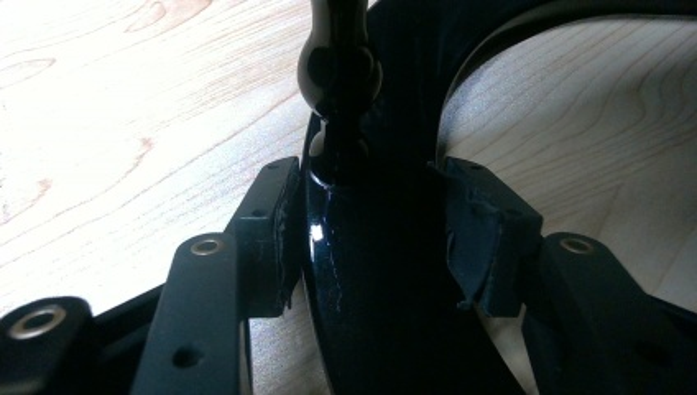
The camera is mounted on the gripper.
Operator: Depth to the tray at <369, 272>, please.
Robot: Approximately 9.1 cm.
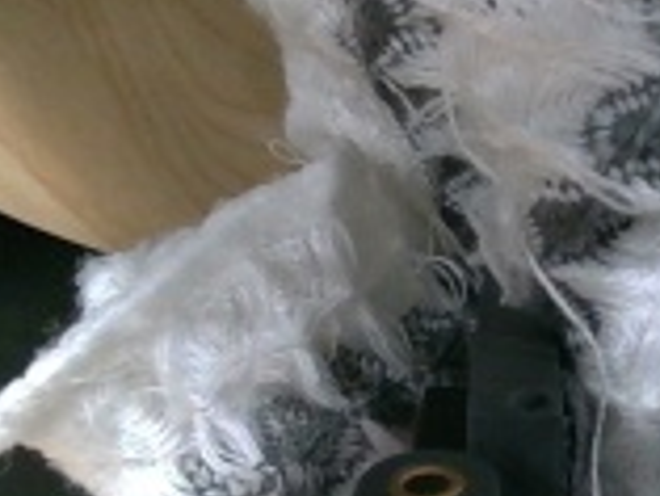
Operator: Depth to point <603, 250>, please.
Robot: Approximately 8.4 cm.
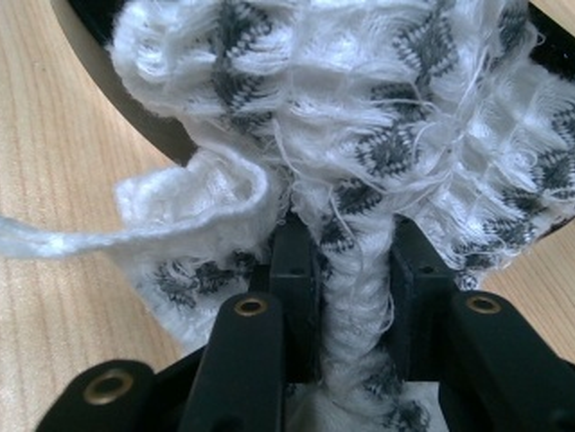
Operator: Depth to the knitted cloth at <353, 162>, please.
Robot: Approximately 7.9 cm.
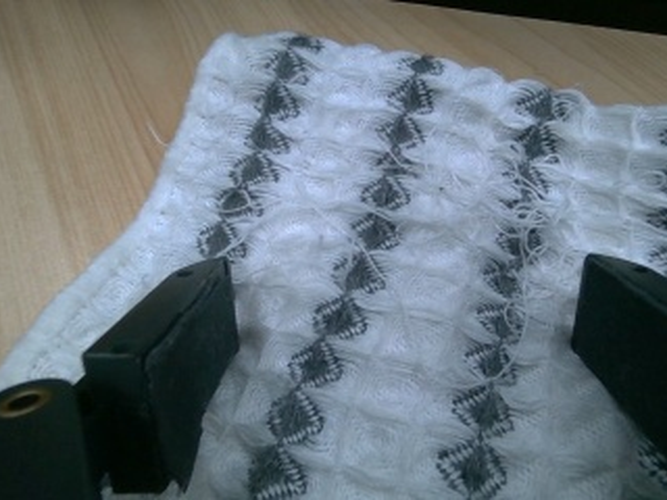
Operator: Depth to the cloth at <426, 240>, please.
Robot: Approximately 9.9 cm.
